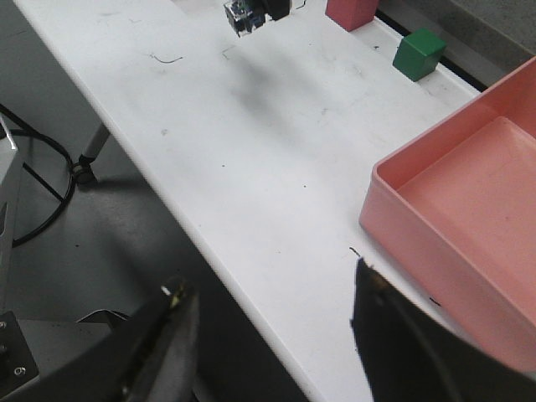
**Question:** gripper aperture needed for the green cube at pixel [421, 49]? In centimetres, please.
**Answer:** I'd estimate 6.1 centimetres.

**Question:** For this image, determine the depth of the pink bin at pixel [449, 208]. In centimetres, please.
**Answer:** It's 49.9 centimetres away.

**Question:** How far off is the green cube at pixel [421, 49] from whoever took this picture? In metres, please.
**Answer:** Somewhere near 0.589 metres.

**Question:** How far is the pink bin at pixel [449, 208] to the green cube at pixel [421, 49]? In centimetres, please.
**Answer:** Approximately 23.9 centimetres.

